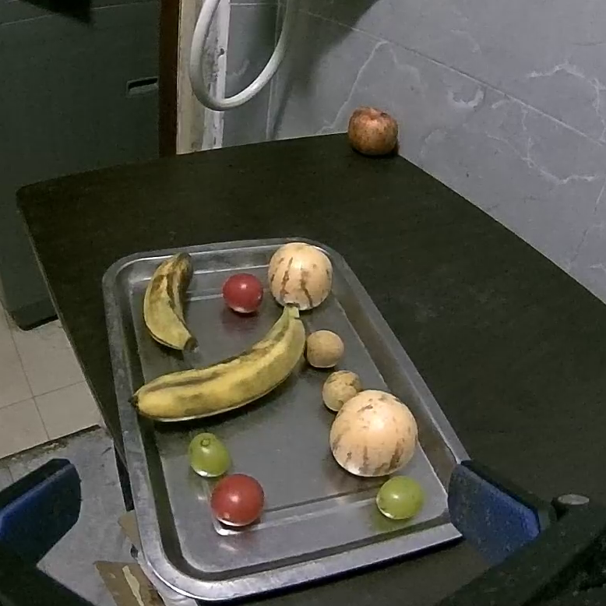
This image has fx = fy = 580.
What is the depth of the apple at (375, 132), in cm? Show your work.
Real span ≈ 6.4 cm
Edge pixels: (347, 132), (398, 132)
Apparent span = 398 − 347 = 51 px
Depth = focal length × real span / apparent span = 580 × 6.4 / 51 = 72.8 cm
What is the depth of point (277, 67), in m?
0.83
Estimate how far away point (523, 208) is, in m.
0.59
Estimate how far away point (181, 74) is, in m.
0.91
